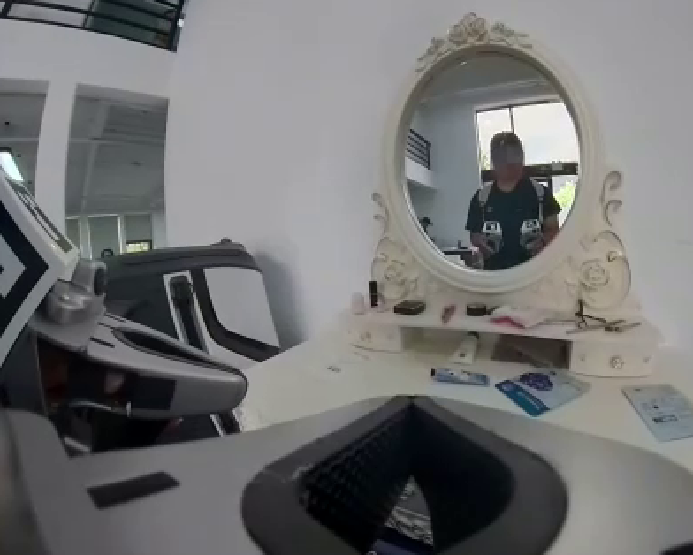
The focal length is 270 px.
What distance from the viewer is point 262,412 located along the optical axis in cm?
47.6

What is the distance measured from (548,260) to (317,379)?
57.4 cm

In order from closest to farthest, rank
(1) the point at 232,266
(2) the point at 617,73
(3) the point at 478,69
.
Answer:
(2) the point at 617,73, (3) the point at 478,69, (1) the point at 232,266

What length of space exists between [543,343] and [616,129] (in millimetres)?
508

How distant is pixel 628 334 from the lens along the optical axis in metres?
0.315

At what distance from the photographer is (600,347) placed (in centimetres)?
34.7

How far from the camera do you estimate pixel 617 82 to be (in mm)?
303

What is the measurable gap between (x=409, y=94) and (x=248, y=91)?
2.498 feet

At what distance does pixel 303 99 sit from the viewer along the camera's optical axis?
2.734 feet

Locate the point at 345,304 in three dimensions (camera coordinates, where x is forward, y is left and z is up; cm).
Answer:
(85.4, 0.4, -8.7)

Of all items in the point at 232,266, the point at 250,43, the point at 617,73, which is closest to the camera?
the point at 617,73

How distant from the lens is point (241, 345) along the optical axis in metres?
0.804

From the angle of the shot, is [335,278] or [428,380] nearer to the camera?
[428,380]

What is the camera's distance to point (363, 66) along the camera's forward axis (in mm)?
679

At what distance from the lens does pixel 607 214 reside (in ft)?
1.247

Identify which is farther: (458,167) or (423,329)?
(423,329)

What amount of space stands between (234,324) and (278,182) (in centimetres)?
51.3

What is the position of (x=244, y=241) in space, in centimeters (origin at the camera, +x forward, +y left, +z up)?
(114.2, 43.5, 15.0)

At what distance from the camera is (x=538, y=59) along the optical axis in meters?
0.397

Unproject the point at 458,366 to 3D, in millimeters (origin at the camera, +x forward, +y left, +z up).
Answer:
(517, -231, -194)

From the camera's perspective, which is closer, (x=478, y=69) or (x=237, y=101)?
(x=478, y=69)

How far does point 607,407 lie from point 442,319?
0.379 meters

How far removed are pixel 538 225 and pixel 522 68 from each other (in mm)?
401
